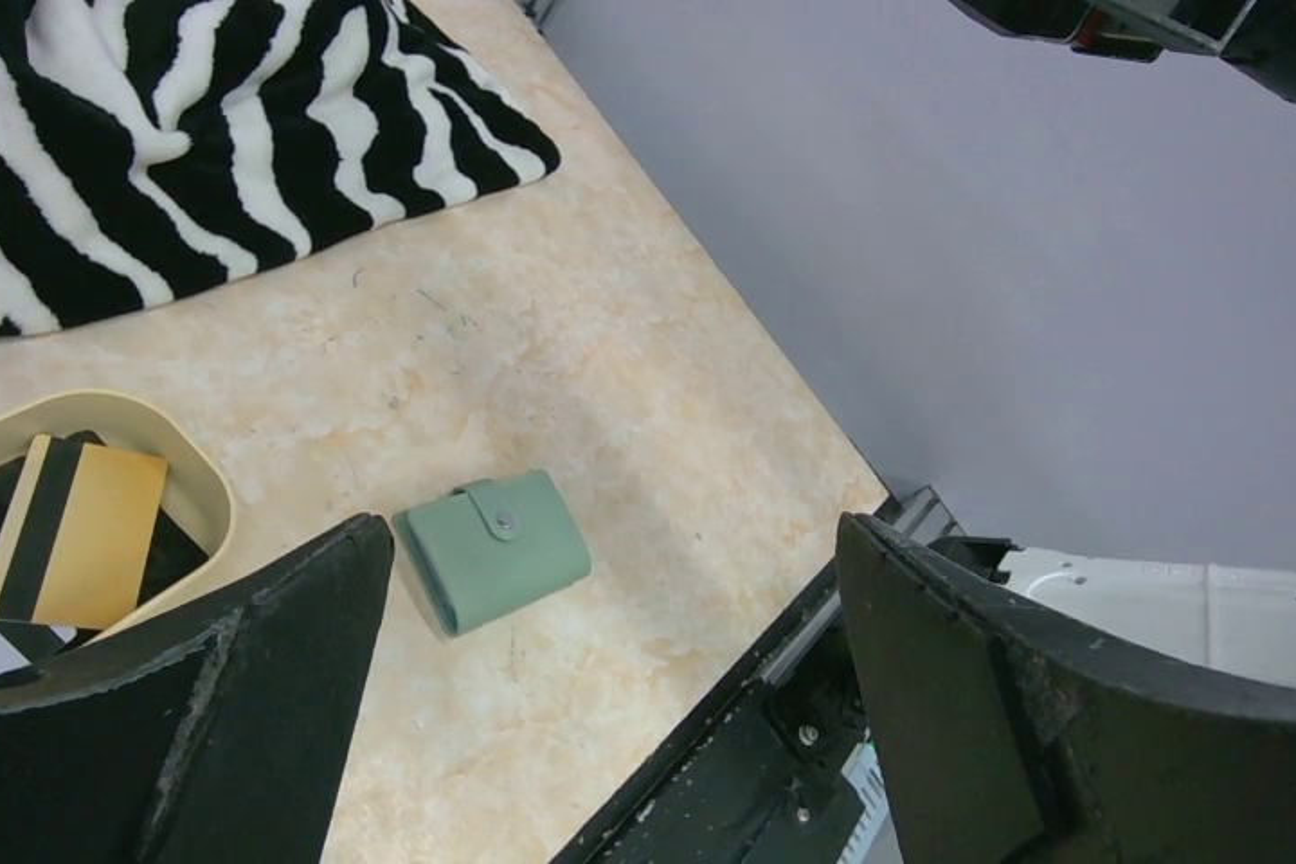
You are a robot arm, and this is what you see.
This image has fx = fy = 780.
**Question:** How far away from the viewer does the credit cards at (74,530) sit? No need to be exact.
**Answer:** Approx. 33 centimeters

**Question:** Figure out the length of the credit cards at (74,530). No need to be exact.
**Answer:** Approx. 8 centimeters

